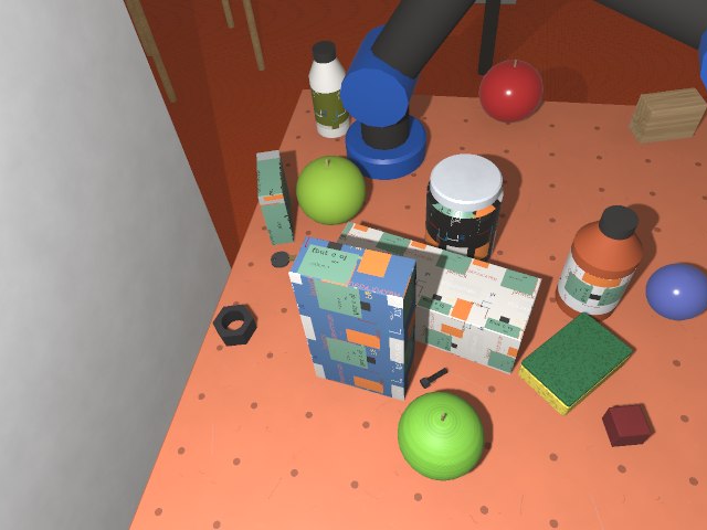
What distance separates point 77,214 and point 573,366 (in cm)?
65.2

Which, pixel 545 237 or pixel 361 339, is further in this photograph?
pixel 545 237

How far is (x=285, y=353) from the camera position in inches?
23.98

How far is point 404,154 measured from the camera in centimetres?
72.9

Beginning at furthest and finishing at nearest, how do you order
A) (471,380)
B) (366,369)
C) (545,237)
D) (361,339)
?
(545,237), (471,380), (366,369), (361,339)

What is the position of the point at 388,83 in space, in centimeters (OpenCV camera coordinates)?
(3.8, -20.0, 63.8)

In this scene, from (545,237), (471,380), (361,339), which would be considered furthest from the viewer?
(545,237)

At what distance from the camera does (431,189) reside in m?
0.591

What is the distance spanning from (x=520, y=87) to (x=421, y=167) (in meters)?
0.158

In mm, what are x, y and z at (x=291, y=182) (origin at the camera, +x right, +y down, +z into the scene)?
(-83, -109, 763)

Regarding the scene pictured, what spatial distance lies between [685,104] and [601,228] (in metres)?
0.310

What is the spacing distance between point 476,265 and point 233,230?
1.353m

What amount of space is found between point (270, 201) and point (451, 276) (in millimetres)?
217

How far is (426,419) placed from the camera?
48.6cm

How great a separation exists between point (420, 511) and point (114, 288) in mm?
605

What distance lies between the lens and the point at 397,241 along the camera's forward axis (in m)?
0.603

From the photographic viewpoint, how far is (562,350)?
0.559 m

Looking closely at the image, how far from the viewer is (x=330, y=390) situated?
0.580 meters

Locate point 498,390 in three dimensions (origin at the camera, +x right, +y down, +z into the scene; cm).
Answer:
(14.1, 12.2, 56.8)

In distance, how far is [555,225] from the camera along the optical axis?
68.7 centimetres

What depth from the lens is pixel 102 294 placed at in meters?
0.861

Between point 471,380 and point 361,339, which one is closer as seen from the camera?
point 361,339
